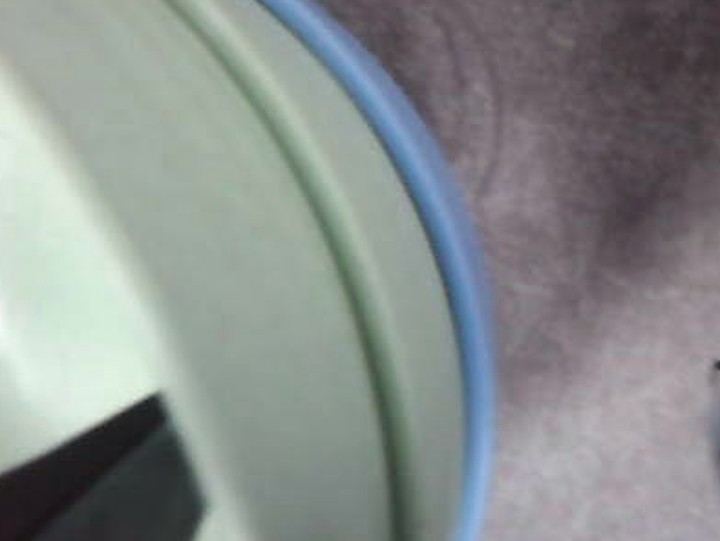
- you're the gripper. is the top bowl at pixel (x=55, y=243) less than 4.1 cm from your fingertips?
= No.
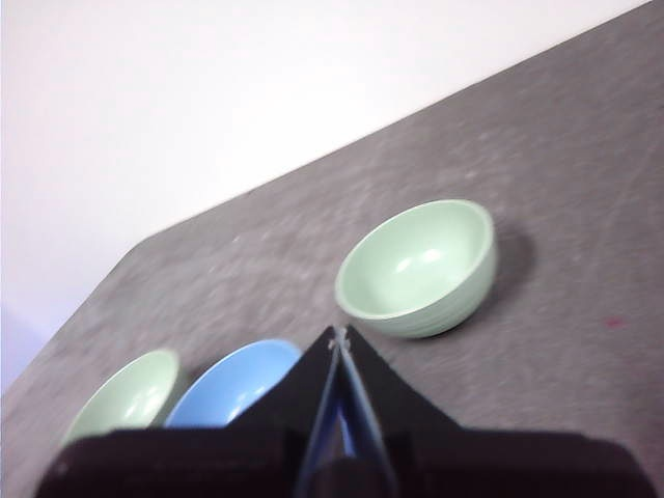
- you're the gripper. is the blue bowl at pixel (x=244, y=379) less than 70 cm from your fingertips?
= Yes.
